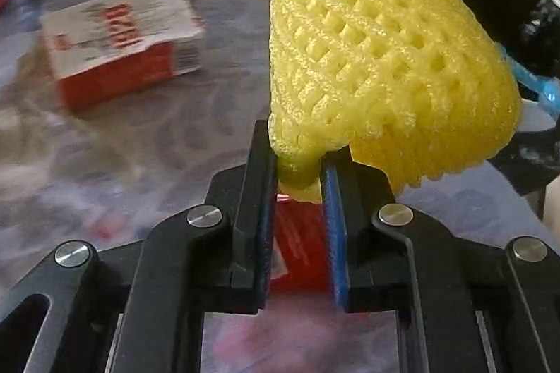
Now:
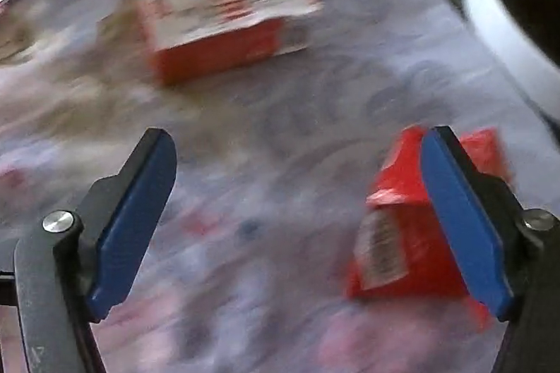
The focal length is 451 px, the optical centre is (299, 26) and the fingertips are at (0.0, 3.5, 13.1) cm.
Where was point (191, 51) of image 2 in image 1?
[88, 79]
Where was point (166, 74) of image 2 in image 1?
[69, 101]
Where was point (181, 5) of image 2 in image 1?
[80, 39]
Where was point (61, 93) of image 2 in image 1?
out of view
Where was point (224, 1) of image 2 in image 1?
[117, 32]
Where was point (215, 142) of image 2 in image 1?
[117, 158]
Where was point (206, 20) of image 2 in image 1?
[102, 50]
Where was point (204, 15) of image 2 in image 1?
[100, 45]
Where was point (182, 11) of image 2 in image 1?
[80, 44]
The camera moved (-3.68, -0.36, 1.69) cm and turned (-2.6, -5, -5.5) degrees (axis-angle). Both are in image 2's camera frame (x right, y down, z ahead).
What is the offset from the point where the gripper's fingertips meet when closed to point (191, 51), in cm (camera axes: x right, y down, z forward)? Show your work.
Same point in image 1: (88, 79)
Lens distortion: too large to triangulate
Estimated depth ≈ 19.0 cm
Right of the camera = (x − centre x) × depth ÷ focal length = (191 − 299) × 19.0 ÷ 451 = -4.5 cm
Down from the camera = (y − centre y) × depth ÷ focal length = (51 − 26) × 19.0 ÷ 451 = 1.1 cm
From the fingertips = (right, down, depth) − fingertips = (-4.5, 1.1, 19.0) − (0.0, 3.5, 13.1) = (-4.5, -2.4, 5.9) cm
Would closing now pinch that exact spot? no
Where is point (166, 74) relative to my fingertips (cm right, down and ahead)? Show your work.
Same point in image 1: (69, 101)
Lens distortion: too large to triangulate
Estimated depth ≈ 19.1 cm
Right of the camera ≈ -5.8 cm
Down from the camera ≈ 2.1 cm
From the fingertips = (right, down, depth) − fingertips = (-5.8, 2.1, 19.1) − (0.0, 3.5, 13.1) = (-5.8, -1.4, 6.0) cm
Would closing now pinch that exact spot? no
